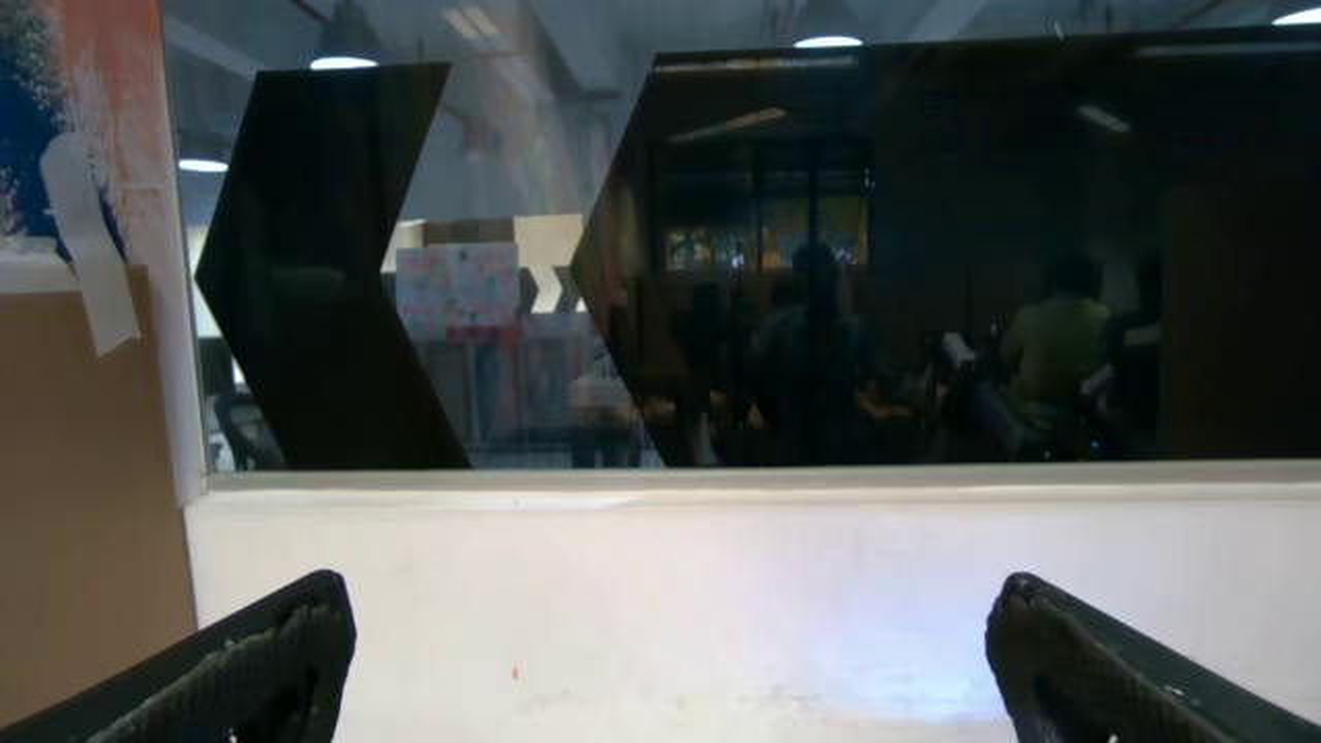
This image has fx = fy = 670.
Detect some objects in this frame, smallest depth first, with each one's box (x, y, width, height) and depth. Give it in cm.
white tape strip: [41, 134, 99, 221]; 58.2 cm
brown cardboard sheet: [0, 266, 196, 460]; 59.3 cm
colorful painting: [0, 0, 175, 260]; 60.7 cm
white ceiling lamp: [310, 0, 72, 70]; 68.1 cm
glass window: [163, 0, 1158, 471]; 70.2 cm
white ceiling lamp: [178, 132, 51, 41]; 70.3 cm
colorful painting: [396, 244, 124, 97]; 71.1 cm

